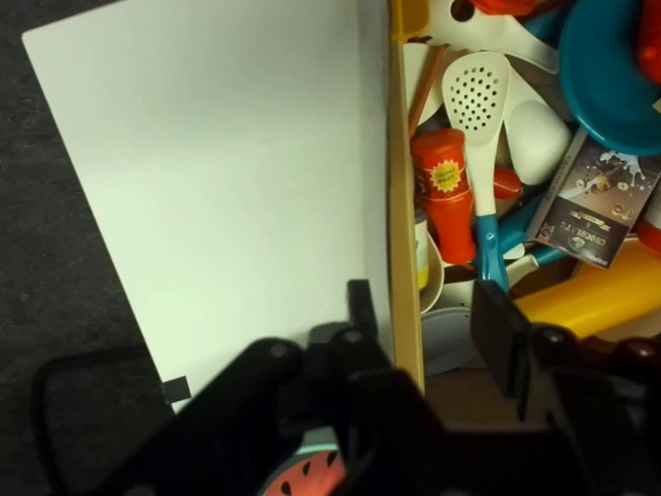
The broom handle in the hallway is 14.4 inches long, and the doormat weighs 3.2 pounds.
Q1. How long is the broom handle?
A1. 14.4 inches

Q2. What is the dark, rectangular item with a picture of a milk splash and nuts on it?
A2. A chocolate package

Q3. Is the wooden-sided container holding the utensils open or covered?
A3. It is open at the top, with its contents showing.

Q4. Tell me the distance from the camera to the spot at [607, 295]. Use millimetres. Tell me briefly.
A4. It's about 299 mm away.

Q5. Can you tell if the spot at pixel [172, 324] is more than 220 mm away from the camera?
A5. yes

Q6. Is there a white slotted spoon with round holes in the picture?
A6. Yes, a white spoon with round holes is lying among the other items.

